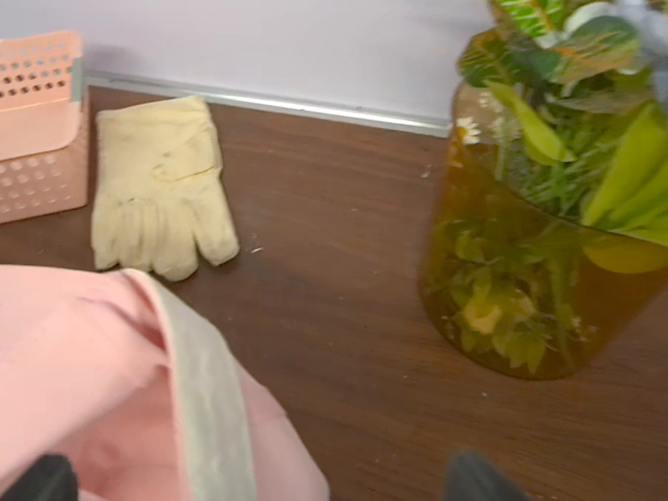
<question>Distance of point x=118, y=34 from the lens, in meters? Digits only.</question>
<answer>0.56</answer>
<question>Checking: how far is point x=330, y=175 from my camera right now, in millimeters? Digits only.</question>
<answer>543</answer>
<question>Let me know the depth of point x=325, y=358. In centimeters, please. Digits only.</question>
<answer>41</answer>
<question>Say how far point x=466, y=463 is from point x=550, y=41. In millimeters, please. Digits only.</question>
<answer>226</answer>
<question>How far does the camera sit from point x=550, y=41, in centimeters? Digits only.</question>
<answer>26</answer>
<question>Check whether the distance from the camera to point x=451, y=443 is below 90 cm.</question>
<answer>yes</answer>
